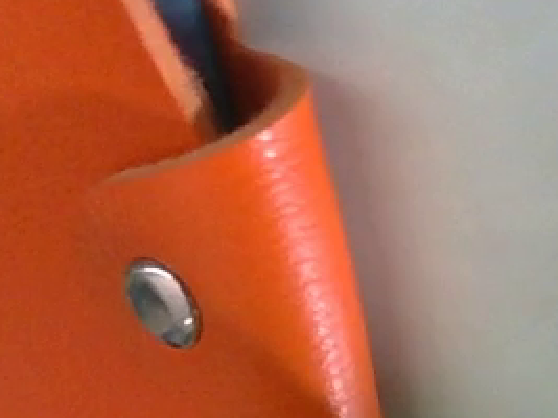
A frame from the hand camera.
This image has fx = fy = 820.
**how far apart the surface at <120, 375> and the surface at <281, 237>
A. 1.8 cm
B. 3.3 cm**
B

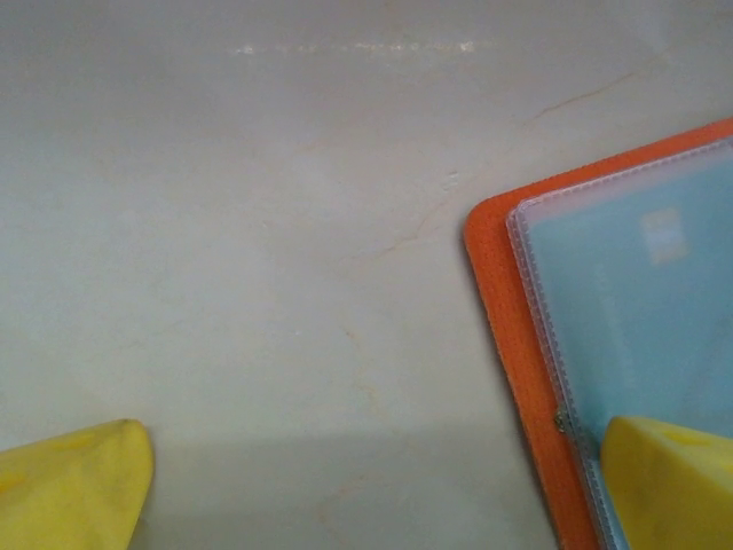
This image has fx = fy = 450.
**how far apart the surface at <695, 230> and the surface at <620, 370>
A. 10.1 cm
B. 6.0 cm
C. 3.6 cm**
C

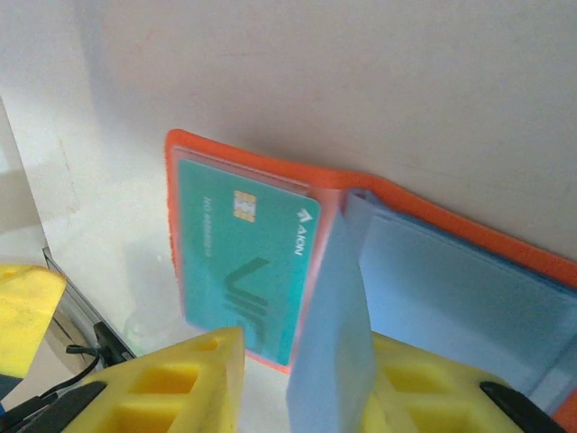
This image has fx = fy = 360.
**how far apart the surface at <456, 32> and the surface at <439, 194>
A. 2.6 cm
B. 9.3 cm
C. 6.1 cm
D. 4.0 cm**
D

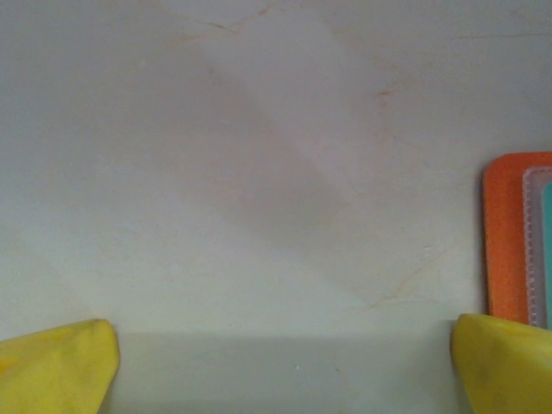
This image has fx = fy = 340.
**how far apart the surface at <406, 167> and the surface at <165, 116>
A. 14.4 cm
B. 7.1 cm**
B

